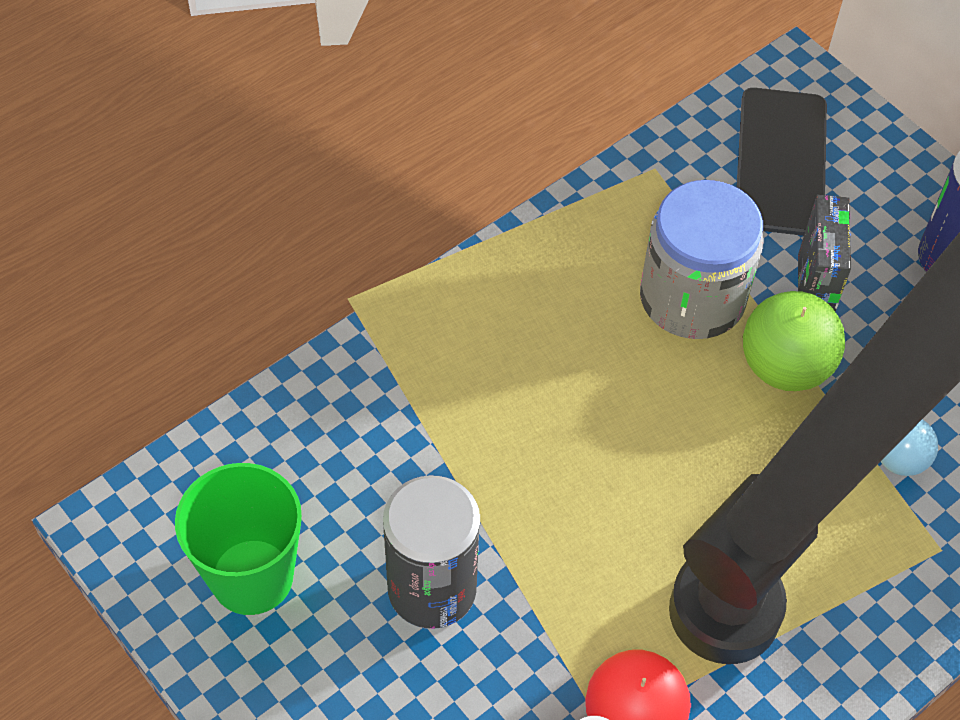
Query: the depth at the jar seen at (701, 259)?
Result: From the lens, the jar seen at (701, 259) is about 1.25 meters away.
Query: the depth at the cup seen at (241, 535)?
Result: From the lens, the cup seen at (241, 535) is about 1.22 meters away.
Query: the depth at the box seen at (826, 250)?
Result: From the lens, the box seen at (826, 250) is about 1.29 meters away.
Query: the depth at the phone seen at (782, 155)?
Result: From the lens, the phone seen at (782, 155) is about 1.43 meters away.
